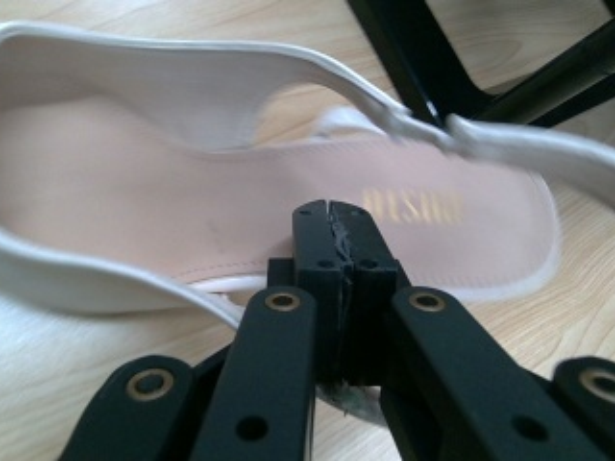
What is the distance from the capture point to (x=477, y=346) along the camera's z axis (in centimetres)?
6.4

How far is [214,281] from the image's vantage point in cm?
14.0

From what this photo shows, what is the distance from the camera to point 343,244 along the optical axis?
0.095 m

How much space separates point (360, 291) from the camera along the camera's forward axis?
8.4 cm

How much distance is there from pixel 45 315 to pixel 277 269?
0.083m

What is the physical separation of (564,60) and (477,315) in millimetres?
110

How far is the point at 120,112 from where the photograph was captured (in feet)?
0.489

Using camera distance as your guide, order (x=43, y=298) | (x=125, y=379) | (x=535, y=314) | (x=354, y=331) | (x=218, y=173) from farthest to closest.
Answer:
(x=535, y=314)
(x=218, y=173)
(x=43, y=298)
(x=354, y=331)
(x=125, y=379)

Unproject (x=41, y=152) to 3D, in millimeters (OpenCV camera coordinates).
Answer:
(-88, -26, 132)

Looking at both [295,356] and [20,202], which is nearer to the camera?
[295,356]

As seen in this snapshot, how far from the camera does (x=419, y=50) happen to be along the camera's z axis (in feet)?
0.696

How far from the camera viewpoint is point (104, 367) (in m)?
0.130

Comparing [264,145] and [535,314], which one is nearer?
[264,145]

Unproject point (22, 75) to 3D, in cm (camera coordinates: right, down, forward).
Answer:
(-9.0, -4.9, 12.6)

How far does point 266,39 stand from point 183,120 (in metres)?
0.064

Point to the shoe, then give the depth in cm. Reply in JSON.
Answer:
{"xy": [170, 173], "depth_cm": 15.3}

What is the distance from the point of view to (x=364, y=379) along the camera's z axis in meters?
0.087

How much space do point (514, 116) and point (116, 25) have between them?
169 millimetres
